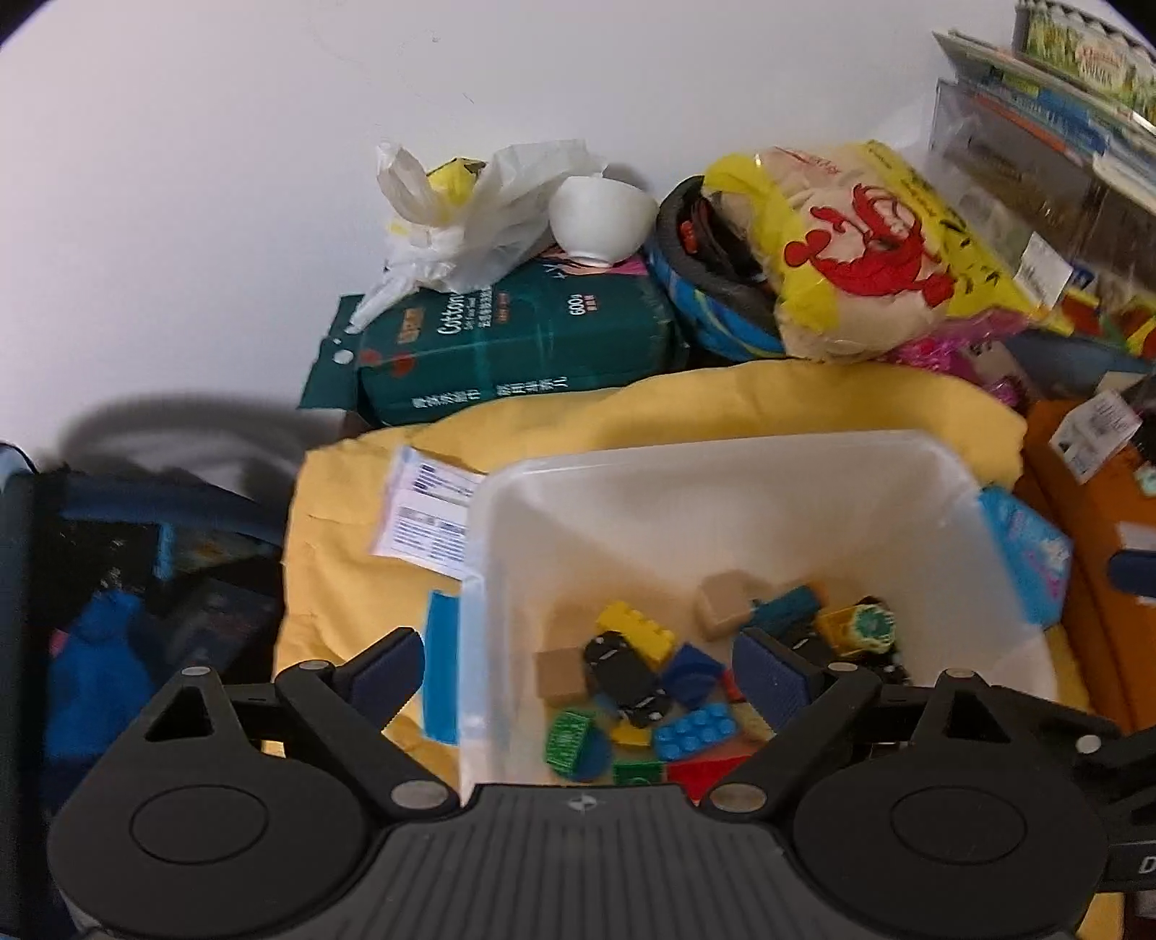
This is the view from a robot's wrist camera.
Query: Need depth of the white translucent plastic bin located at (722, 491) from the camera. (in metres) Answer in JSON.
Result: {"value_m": 0.290}
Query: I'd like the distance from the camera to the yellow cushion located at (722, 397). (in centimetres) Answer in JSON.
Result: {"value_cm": 39.6}
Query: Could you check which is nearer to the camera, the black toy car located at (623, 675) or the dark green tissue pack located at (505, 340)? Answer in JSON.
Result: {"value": "black toy car"}
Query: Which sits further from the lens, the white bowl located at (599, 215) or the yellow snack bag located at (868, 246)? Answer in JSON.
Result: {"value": "white bowl"}
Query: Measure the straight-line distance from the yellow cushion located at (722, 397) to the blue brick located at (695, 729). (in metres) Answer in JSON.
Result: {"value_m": 0.241}
